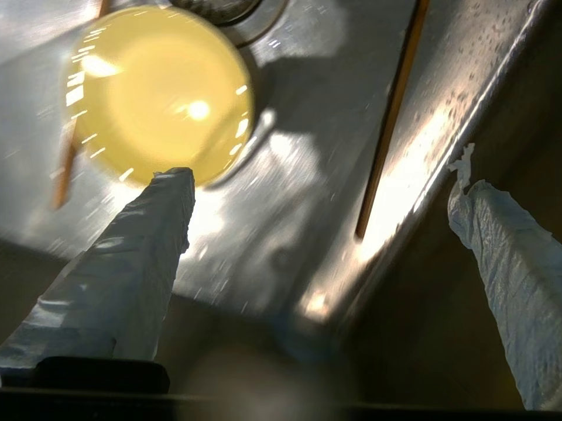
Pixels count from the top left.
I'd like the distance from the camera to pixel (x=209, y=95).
About 10.6in.
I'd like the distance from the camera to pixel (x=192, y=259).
About 13.5in.
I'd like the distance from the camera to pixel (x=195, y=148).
About 11.1in.
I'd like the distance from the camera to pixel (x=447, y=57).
About 11.4in.
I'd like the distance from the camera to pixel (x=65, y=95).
About 11.1in.
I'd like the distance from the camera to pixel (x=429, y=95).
About 11.7in.
